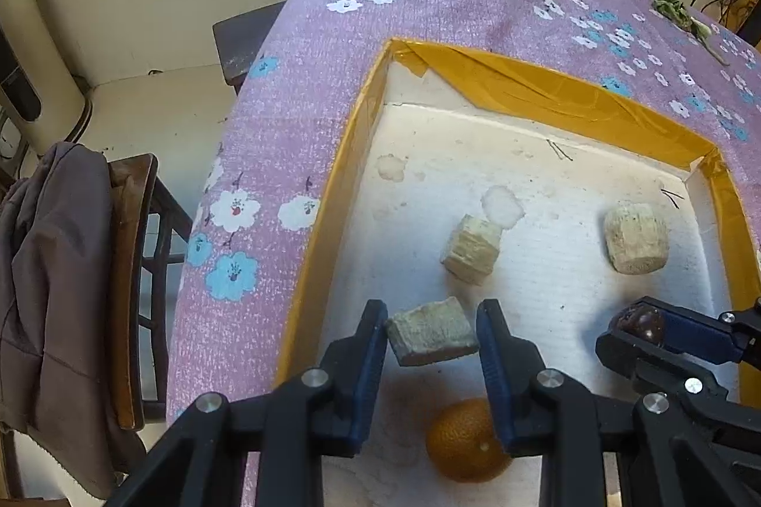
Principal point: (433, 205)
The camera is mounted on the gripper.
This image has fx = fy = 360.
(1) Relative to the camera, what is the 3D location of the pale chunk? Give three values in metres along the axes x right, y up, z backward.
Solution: (0.001, -0.035, -0.102)
